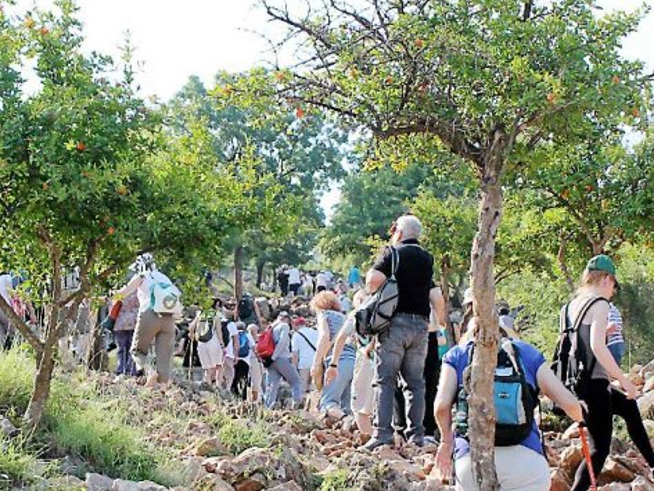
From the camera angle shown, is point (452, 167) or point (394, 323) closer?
point (452, 167)

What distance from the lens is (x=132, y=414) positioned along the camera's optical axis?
353 inches

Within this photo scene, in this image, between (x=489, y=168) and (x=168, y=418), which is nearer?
(x=489, y=168)

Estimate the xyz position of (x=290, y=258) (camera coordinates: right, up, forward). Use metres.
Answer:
(-1.50, -0.54, 49.32)

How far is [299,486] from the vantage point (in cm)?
771

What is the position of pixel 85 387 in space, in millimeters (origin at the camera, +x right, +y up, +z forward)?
(-1814, -1065, 9000)

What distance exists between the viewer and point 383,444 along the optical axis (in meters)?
9.08

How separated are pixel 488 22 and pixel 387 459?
3752 mm

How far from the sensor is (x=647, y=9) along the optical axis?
837 centimetres

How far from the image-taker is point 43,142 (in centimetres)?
748

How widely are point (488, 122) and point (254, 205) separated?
3.93 metres

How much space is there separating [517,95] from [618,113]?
0.74 m

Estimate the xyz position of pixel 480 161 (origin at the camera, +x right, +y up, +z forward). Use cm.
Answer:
(76, 42, 602)

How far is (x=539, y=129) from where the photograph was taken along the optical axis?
6.08 meters

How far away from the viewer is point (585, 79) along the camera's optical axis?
587 cm

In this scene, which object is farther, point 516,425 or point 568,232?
point 568,232

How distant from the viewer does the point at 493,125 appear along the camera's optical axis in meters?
5.78

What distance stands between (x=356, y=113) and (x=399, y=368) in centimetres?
362

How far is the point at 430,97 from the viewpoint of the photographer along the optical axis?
5.75 metres

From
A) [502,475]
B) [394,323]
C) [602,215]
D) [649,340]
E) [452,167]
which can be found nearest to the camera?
[502,475]

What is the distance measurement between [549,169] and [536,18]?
6752 millimetres

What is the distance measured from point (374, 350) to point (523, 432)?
12.1ft

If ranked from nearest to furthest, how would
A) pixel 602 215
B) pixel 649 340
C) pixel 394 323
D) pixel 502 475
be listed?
pixel 502 475 → pixel 394 323 → pixel 602 215 → pixel 649 340
